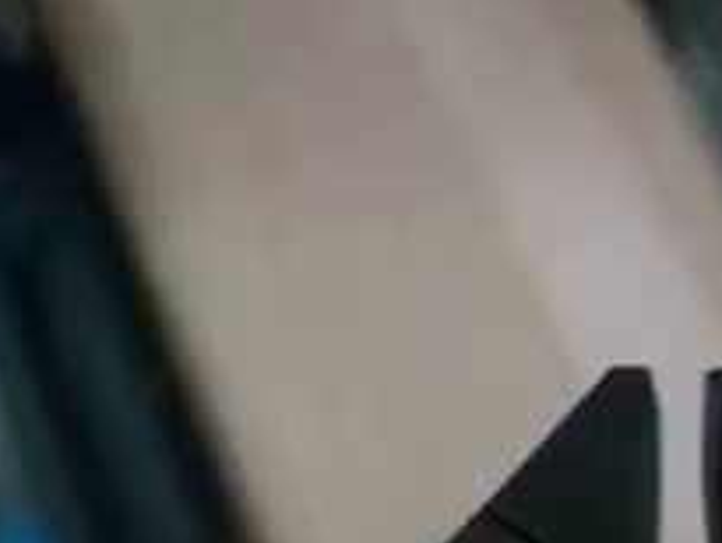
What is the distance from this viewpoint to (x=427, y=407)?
0.17 meters

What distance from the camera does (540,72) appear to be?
185mm

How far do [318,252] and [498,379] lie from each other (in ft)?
0.11

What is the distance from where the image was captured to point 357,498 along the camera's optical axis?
168 millimetres

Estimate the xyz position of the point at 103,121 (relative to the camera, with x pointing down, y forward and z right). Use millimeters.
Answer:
(-24, 195, -40)

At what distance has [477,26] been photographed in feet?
0.62

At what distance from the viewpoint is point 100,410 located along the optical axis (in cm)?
17.6

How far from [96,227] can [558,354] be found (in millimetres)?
74

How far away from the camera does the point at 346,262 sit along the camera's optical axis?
18.0 centimetres

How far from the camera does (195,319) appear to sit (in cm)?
18.1

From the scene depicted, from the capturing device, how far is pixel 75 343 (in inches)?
7.10

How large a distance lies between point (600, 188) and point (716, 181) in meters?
0.02

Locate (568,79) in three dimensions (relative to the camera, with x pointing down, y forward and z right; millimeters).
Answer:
(-31, 184, 34)

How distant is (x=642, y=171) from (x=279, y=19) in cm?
6.6

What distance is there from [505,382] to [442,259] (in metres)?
0.02

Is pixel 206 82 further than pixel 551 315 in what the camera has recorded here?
Yes

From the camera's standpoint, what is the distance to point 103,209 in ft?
0.62

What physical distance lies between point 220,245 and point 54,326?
26 millimetres

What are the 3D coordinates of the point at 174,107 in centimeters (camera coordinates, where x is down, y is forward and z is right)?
(-2.7, 19.4, -2.9)
